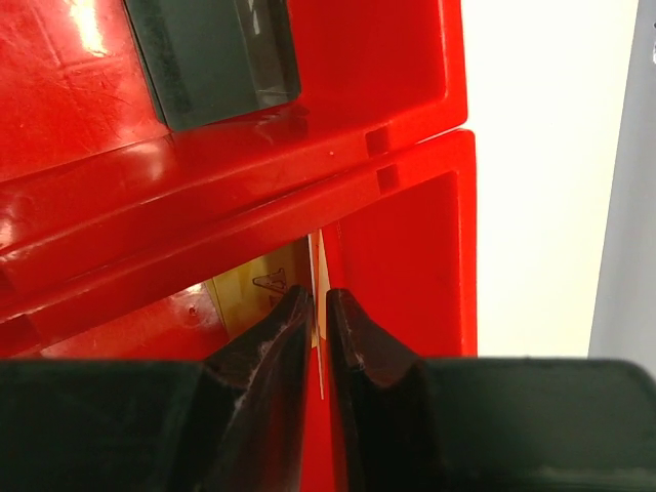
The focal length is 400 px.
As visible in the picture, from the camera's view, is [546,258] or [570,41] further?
[546,258]

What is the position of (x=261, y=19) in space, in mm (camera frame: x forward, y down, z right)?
(147, -82, -23)

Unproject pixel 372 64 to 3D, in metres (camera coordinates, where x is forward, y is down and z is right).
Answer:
(0.128, -0.057, 0.015)

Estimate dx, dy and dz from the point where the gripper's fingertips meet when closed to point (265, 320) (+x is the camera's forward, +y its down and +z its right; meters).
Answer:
(-0.045, 0.001, -0.013)

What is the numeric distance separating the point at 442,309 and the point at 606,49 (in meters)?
0.253

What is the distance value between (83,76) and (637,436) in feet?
0.512

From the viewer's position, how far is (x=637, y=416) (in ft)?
0.100

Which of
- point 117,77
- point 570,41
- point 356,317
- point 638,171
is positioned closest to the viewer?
point 356,317

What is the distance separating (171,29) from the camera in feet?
0.436

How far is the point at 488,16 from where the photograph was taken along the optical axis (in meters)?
0.214

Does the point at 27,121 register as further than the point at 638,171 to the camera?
No

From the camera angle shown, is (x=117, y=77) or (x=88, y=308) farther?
(x=117, y=77)

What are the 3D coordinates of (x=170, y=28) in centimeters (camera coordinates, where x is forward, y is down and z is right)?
(13.3, -7.2, -5.2)

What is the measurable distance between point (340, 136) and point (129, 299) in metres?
0.061

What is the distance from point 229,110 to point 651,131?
14.25 inches

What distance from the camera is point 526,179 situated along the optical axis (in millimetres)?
275

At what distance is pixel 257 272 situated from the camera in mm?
179

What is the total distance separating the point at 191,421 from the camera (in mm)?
35

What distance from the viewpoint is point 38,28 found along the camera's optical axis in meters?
0.119

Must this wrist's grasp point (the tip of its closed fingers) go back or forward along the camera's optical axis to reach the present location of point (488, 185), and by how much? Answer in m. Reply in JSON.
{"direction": "forward", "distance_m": 0.107}

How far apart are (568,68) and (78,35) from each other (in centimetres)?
27.9

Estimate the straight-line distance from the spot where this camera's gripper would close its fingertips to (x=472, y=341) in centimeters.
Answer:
6.3

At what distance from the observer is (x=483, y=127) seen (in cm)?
23.7

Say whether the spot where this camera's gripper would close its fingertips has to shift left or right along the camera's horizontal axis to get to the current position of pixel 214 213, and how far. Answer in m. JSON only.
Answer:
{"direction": "left", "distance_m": 0.022}

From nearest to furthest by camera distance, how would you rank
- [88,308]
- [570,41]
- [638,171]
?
[88,308] < [570,41] < [638,171]

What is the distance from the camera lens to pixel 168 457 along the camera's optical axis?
0.030m

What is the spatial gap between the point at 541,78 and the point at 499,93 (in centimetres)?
4.0
